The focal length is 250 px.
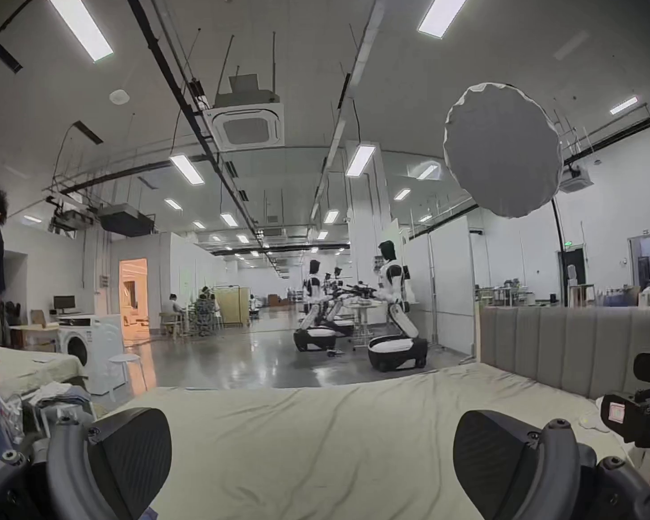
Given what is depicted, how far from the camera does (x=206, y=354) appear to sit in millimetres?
4264

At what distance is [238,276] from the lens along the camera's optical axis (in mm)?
8478

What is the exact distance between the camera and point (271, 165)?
7.76 meters

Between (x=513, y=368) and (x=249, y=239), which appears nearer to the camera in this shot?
(x=513, y=368)

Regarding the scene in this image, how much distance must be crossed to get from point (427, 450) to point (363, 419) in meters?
0.31

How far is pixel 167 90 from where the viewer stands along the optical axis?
152.82 inches

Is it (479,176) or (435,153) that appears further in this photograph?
(435,153)

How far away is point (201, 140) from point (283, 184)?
4.80 meters

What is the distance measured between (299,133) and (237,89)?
7.817 feet

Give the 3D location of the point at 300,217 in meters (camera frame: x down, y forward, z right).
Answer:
(-1.561, 9.236, -0.875)

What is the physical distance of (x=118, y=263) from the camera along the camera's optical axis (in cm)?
636.8

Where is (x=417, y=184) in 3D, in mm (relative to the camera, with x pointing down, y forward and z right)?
(-2848, 8869, 3410)

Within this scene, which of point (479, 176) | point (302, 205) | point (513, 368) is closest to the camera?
point (513, 368)

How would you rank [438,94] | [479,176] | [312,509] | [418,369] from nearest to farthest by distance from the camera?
[312,509]
[479,176]
[418,369]
[438,94]

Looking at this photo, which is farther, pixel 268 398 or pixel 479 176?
pixel 479 176

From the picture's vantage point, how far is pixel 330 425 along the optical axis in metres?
0.78

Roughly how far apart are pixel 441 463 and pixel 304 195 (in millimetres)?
9243

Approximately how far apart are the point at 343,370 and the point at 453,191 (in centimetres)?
894.4

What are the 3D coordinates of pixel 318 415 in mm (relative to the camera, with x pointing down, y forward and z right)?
(607, 870, -20)

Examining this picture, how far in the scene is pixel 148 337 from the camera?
5838mm

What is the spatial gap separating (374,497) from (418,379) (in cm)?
88.7

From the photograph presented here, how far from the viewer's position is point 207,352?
441.9 cm

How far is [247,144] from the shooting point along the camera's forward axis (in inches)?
141.92
